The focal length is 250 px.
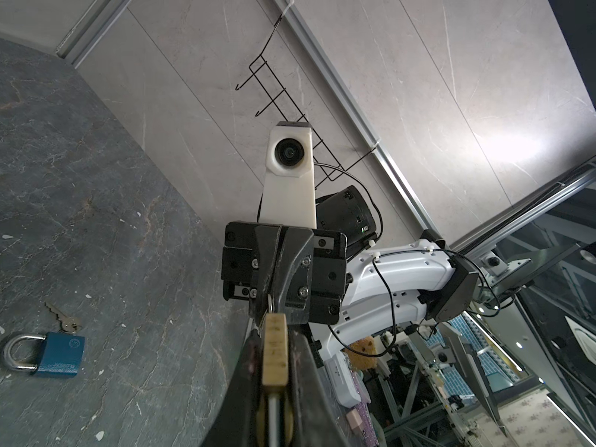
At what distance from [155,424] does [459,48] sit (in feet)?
2.87

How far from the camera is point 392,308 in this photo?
431 millimetres

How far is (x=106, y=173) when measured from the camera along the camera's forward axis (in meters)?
0.44

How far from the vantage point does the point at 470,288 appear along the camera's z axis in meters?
0.41

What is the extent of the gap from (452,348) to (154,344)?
806 millimetres

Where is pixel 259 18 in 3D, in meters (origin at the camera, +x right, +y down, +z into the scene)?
(-0.093, -0.457, 0.570)

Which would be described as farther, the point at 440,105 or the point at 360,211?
the point at 440,105

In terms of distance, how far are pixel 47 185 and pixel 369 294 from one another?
1.585ft

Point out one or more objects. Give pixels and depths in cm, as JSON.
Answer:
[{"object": "loose key", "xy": [63, 320], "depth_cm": 26.1}]

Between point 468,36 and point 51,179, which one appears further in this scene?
point 468,36

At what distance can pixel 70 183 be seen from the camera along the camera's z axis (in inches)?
14.30

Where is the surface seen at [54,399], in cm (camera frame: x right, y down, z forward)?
(-23.3, 15.7, 22.6)

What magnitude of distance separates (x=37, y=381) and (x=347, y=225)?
0.34 m

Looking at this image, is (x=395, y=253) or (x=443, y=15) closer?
(x=395, y=253)

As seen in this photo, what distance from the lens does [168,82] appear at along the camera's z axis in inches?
23.83

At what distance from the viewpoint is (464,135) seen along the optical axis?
66.7 centimetres

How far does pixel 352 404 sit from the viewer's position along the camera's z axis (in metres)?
0.74

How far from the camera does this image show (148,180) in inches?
21.42
